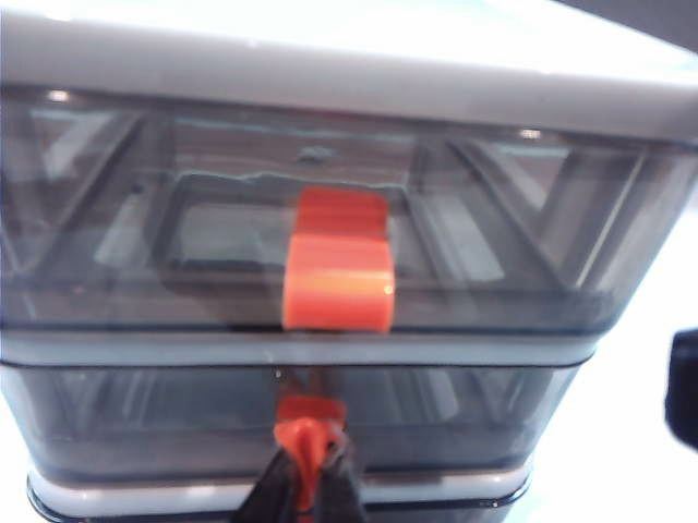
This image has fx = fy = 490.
Is the spot at pixel (x=659, y=362) out past 60 cm from the camera?
A: No
B: Yes
Answer: A
Now determine: the spot at pixel (x=603, y=475) or the spot at pixel (x=665, y=22), which is farther from the camera?
A: the spot at pixel (x=665, y=22)
B: the spot at pixel (x=603, y=475)
Answer: A
Is the camera more than 27 cm away from the spot at pixel (x=569, y=503)?
A: No
B: Yes
Answer: A
